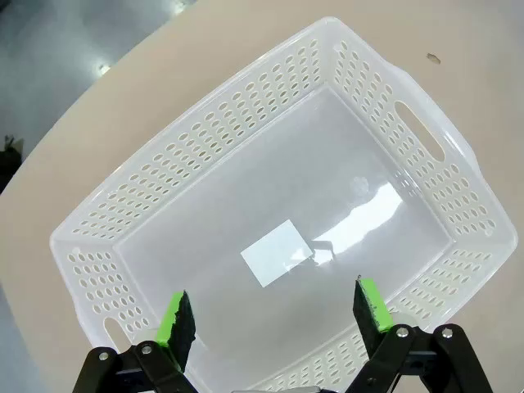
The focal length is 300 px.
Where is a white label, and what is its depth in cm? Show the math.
Position in the image: (276, 253)
Opposite edges: (251, 270), (301, 236)
Size in the image = sqrt((301 - 251)^2 + (270 - 236)^2) = 60 px
Actual size ≈ 5.0 cm
Distance = focal length * actual size / size in the image = 300 * 5.0 / 60 = 25.0 cm
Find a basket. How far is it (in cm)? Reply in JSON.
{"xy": [246, 107], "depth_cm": 22.0}
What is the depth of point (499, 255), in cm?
16.0
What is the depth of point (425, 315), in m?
0.174
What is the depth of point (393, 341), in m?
0.085
